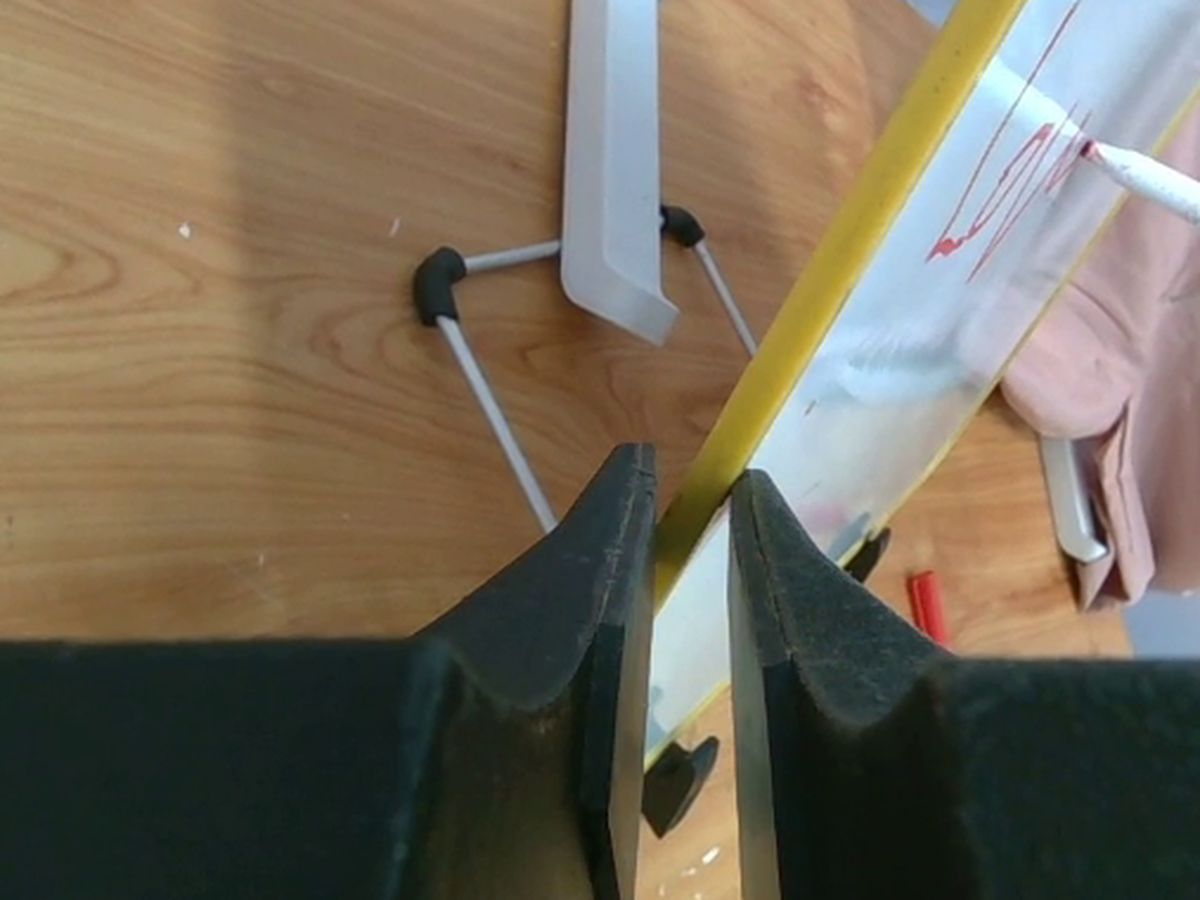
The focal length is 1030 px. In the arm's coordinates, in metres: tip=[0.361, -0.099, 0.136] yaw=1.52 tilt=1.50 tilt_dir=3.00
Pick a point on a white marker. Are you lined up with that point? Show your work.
White marker: at (1198, 202)
Going straight down, the gripper lands at: (692, 481)
Error right in the image ≈ 0.094 m
Error up in the image ≈ 0.086 m
Image right, in the arm's axes = (cos(yaw), sin(yaw)) = (cos(1.52), sin(1.52)) = (0.051, 0.999)
Image up, in the arm's axes = (-sin(yaw), cos(yaw)) = (-0.999, 0.051)
Move = error right × image right + error up × image up = 0.094 × (0.051, 0.999) + 0.086 × (-0.999, 0.051) = (-0.081, 0.098) m
Target = tip + move = (0.361, -0.099) + (-0.081, 0.098) = (0.280, -0.001) m
Length of the move = √((-0.081)² + 0.098²) = 0.127 m
Lined up (within 0.02 m)? 0.127 ≥ 0.02, so no
